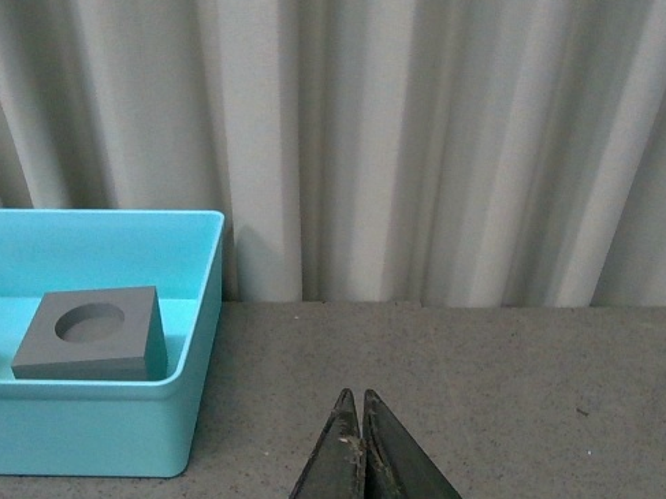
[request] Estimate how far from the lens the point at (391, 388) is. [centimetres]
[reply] 46.5
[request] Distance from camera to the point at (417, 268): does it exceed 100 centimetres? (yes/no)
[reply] No
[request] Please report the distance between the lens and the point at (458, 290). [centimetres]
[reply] 60.2
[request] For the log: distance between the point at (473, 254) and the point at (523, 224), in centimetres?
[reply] 5.7
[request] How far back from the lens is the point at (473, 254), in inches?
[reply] 22.6
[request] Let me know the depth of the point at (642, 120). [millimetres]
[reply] 499
